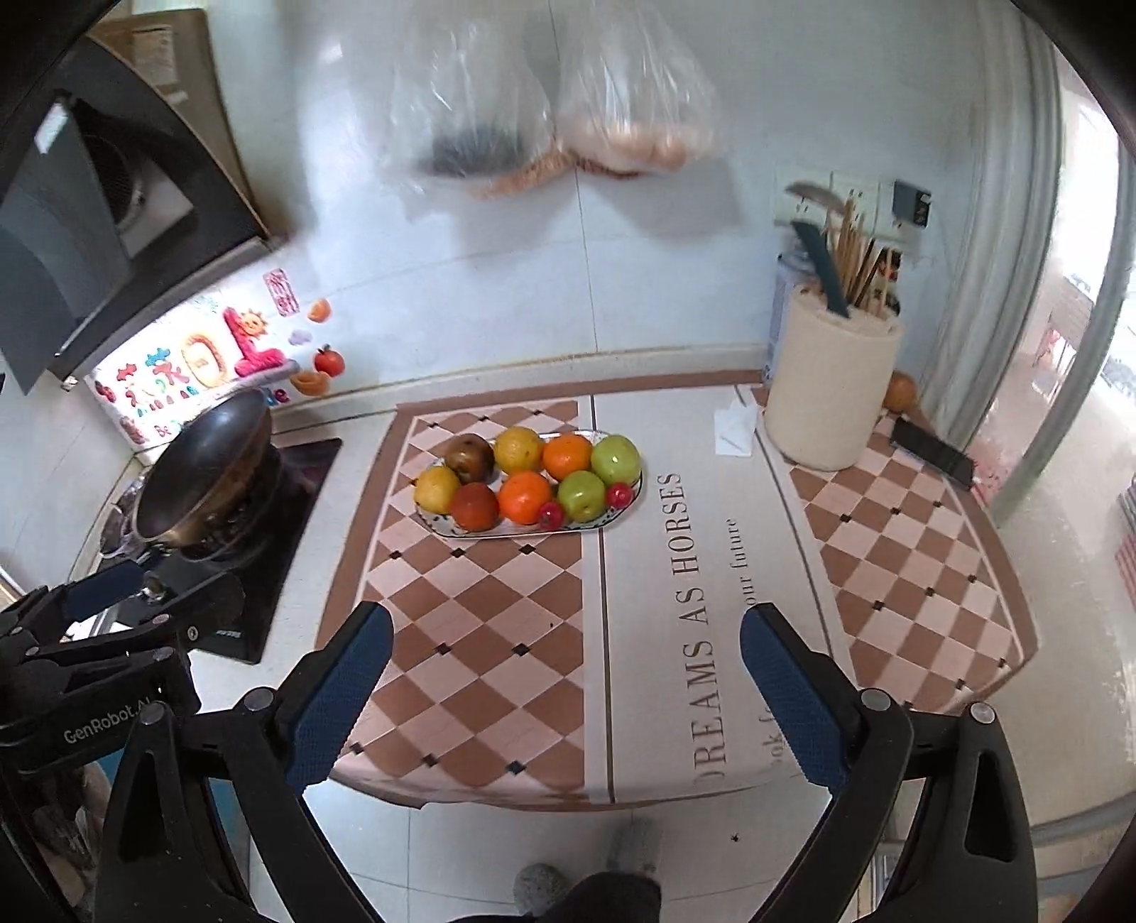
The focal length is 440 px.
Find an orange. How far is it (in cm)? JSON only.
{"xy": [526, 491], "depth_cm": 47.9}
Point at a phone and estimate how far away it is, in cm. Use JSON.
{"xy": [909, 437], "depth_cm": 51.5}
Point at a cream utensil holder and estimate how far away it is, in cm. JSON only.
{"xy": [838, 363], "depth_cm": 40.4}
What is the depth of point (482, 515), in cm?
48.0
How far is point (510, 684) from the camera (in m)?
0.391
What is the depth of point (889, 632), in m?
0.356
